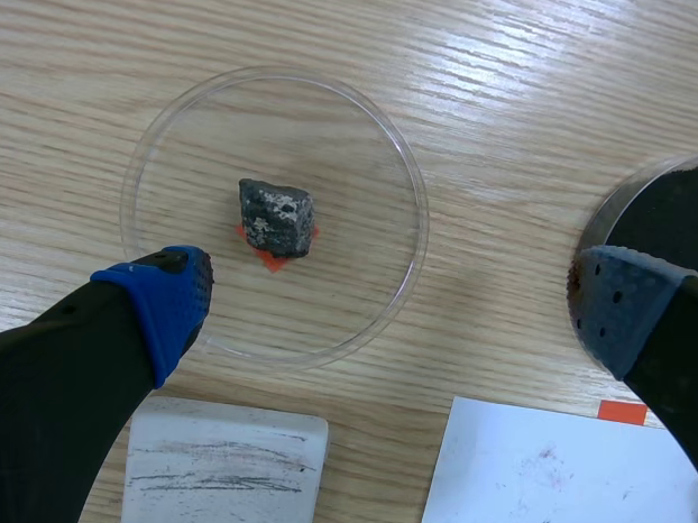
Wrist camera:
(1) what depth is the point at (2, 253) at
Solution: The depth is 5.5 inches.
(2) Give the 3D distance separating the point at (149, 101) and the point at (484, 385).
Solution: Looks like 5.8 inches.
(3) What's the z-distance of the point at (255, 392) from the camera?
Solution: Roughly 6.0 inches.
